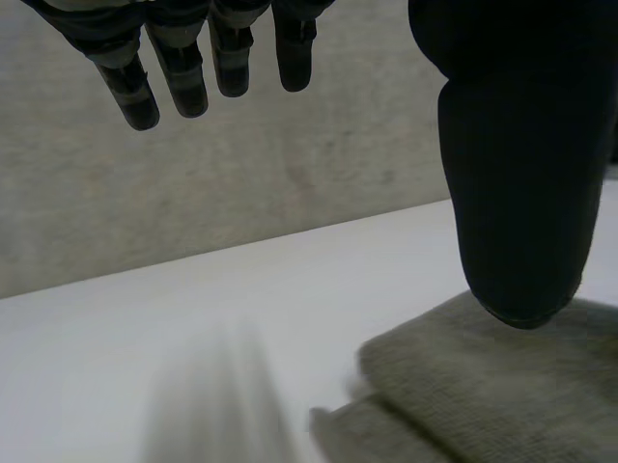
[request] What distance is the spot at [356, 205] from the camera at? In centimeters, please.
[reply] About 74.4 centimeters
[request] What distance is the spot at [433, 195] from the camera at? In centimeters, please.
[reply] About 79.0 centimeters
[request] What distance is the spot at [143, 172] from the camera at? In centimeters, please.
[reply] About 61.6 centimeters
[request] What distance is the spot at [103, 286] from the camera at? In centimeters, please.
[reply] About 59.0 centimeters
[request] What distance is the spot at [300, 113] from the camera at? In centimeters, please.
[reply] About 66.9 centimeters
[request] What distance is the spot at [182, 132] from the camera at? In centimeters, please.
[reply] About 61.9 centimeters
